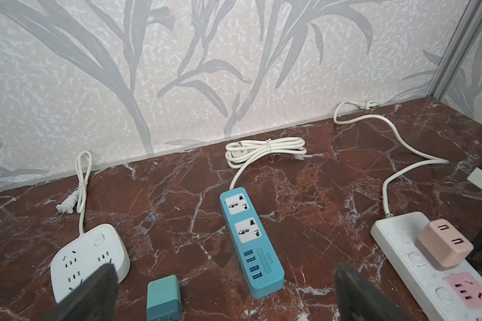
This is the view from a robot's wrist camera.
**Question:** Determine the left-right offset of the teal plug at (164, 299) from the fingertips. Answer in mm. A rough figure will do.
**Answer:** Left 79mm.

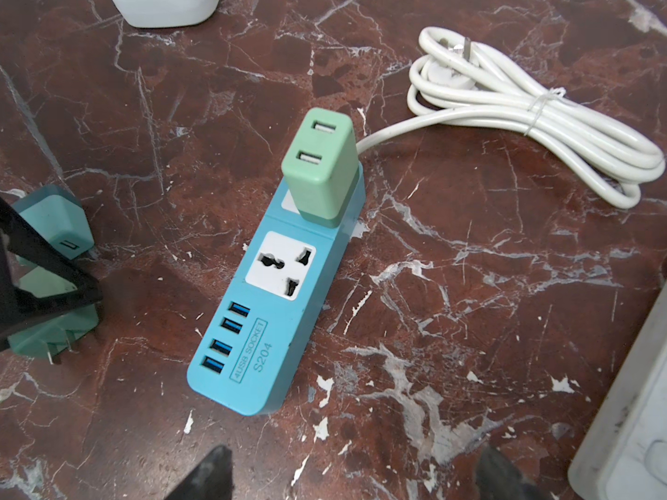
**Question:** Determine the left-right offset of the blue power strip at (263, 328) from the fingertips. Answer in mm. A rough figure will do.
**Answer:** Left 47mm.

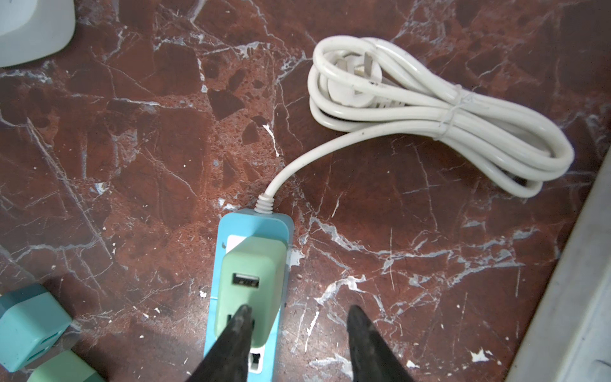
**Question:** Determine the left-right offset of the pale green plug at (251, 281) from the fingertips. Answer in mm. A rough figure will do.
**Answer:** Left 20mm.

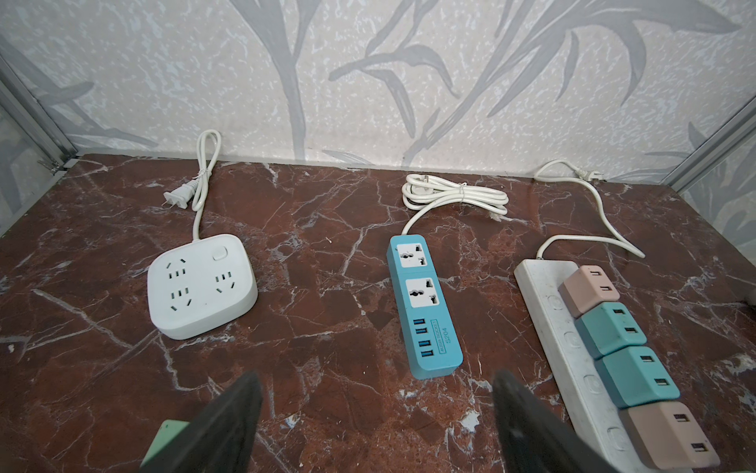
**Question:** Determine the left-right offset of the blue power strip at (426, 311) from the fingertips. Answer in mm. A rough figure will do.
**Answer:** Right 59mm.

